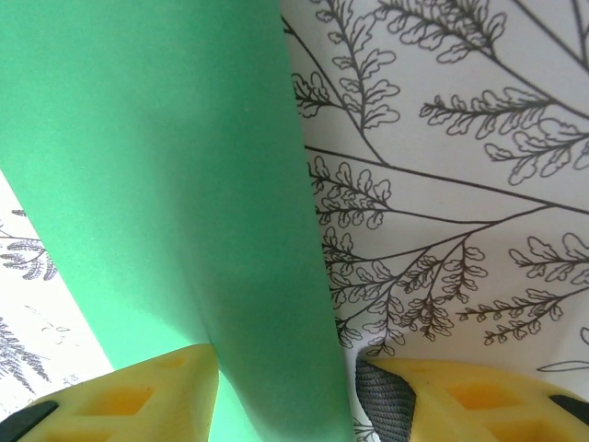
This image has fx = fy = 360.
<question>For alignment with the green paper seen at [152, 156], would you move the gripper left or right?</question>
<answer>left</answer>
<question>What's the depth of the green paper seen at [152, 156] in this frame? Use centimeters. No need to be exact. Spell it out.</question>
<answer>seven centimetres</answer>
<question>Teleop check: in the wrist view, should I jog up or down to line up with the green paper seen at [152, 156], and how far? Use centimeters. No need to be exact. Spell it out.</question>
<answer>five centimetres up</answer>
